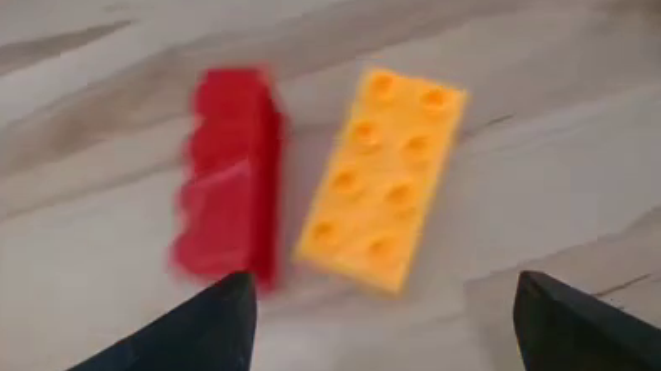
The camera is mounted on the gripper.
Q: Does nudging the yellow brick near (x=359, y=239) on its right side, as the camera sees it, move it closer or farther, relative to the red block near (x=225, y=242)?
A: closer
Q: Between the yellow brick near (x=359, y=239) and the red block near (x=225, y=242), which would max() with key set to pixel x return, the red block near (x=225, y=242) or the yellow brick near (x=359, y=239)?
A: the yellow brick
